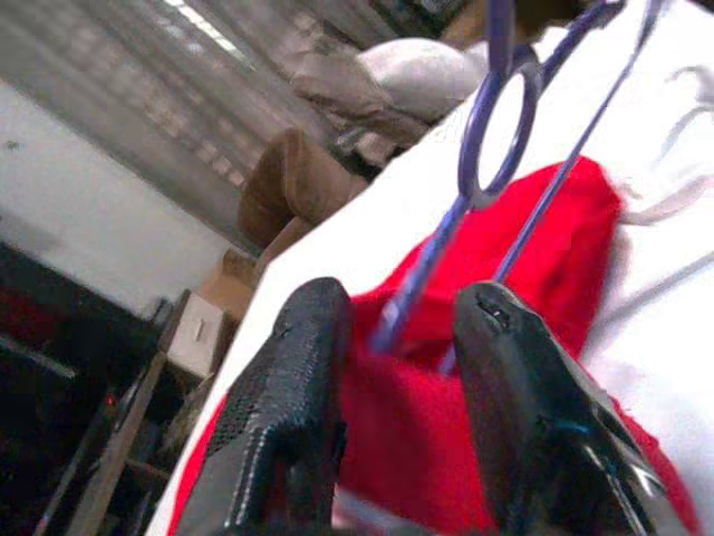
how far away is the surface at <541, 321> from the surface at <430, 175>
Approximately 18.7 inches
how far away is the surface at <681, 245> from the surface at <424, 197>
Approximately 11.9 inches
how far away is the surface at <485, 351> from the surface at <567, 332>
Approximately 8.0 inches
In terms of distance from the camera, does the surface at <681, 245> exceed the surface at <485, 351>? Yes or no?
Yes
the depth at the surface at <424, 197>?
Approximately 20.3 inches
Please report the distance between the lens and the surface at <541, 321>.
Approximately 3.0 inches
Which is nearer to the camera, would you say: the surface at <567, 332> or the surface at <430, 175>?
The surface at <567, 332>
How far does the camera sit from the surface at <683, 27>?
Approximately 14.2 inches
